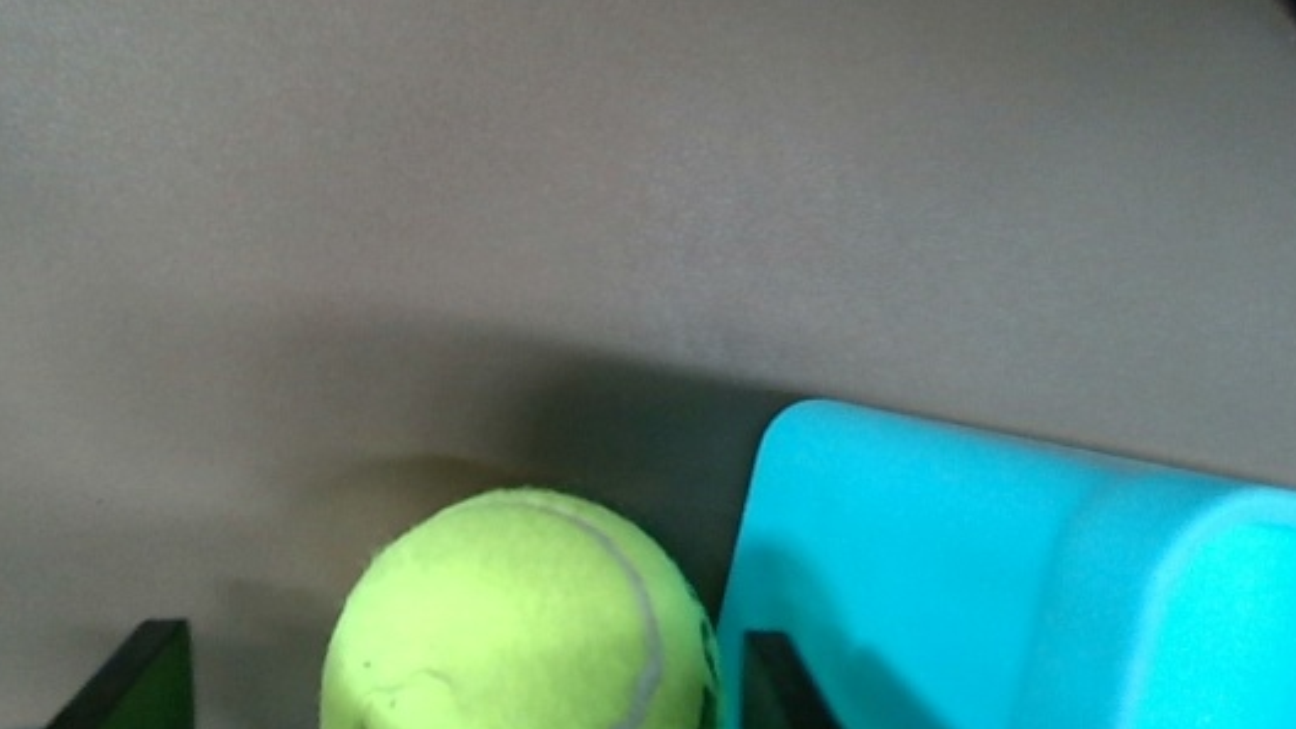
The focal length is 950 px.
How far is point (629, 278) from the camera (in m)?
0.188
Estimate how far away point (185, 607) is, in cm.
17.1
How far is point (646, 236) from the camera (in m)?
0.189
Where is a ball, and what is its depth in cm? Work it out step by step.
Position in the image: (516, 695)
Edges: (322, 689), (717, 689)
Size in pixels = 717 − 322 = 395 px
True size ≈ 5.9 cm
Distance from the camera = focal length × true size / size in pixels = 950 × 5.9 / 395 = 14.2 cm
